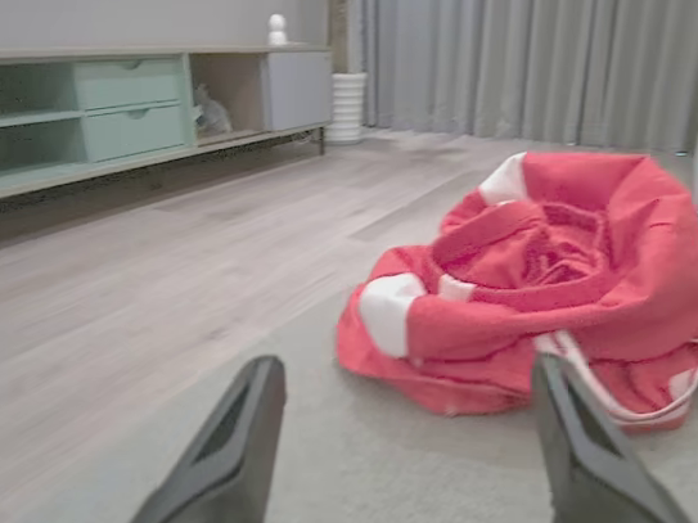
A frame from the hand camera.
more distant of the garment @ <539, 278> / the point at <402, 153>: point at <402, 153>
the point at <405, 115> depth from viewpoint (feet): 13.1
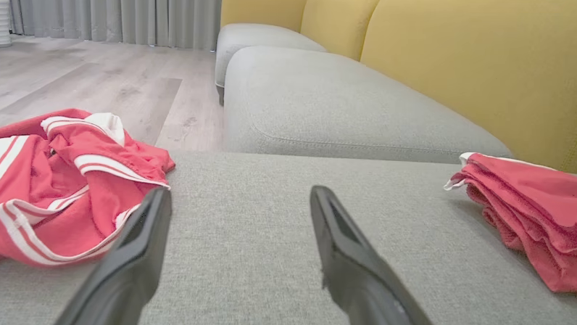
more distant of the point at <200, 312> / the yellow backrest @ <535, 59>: yellow backrest @ <535, 59>
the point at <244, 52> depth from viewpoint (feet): 4.7
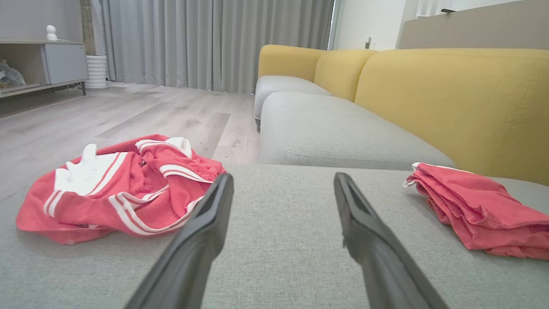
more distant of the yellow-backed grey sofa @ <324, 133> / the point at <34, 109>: point at <34, 109>
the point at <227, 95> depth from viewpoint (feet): 11.1
